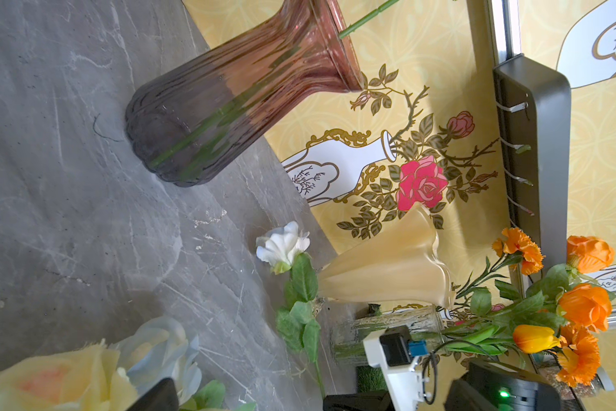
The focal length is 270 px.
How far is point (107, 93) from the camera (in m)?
0.262
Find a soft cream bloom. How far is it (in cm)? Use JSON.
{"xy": [282, 243], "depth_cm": 37.5}
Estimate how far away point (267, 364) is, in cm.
34.9
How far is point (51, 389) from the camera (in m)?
0.116
